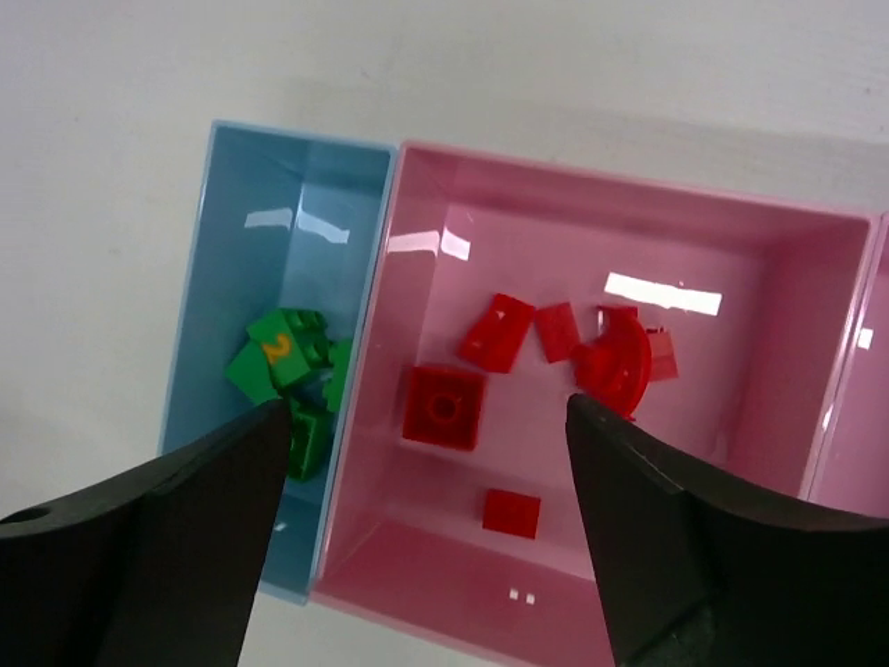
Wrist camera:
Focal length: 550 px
Pulling a blind down over this picture from the top, which disappears first: the small red lego at <510, 513> or the green lego at <247, 368>? -> the green lego
Would it be a mistake to describe the green lego at <247, 368> as being to the left of the small red lego at <510, 513> in this photo? -> no
Which way, right or left, should a helper shove the green lego at <247, 368>, as seen by the camera, so the gap between it and the gripper shrinks? -> right
If this photo were rotated a quarter turn anticlockwise, which part would the wide pink bin at <752, 284> end up in, top or bottom? -> top
If the wrist turned the camera toward the wide pink bin at <752, 284>, would it be turning left or right? -> right
